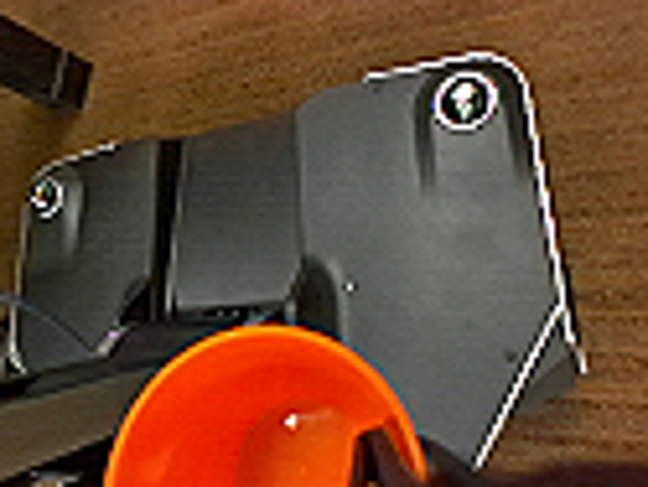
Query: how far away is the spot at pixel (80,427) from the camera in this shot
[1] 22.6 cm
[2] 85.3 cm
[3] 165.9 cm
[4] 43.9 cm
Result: [1] 22.6 cm
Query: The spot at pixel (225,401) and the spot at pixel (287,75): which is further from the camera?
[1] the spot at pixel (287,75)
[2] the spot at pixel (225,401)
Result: [1] the spot at pixel (287,75)
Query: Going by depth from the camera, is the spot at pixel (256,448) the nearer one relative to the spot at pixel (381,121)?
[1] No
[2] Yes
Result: [2] Yes
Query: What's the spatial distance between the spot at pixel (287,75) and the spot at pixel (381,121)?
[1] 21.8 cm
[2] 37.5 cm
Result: [1] 21.8 cm
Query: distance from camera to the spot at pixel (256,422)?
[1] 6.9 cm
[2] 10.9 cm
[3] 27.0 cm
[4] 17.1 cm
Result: [4] 17.1 cm
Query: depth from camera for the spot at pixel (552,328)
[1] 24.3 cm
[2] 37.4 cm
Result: [2] 37.4 cm
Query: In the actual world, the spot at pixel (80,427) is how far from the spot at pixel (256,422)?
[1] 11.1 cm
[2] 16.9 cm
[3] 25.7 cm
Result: [1] 11.1 cm
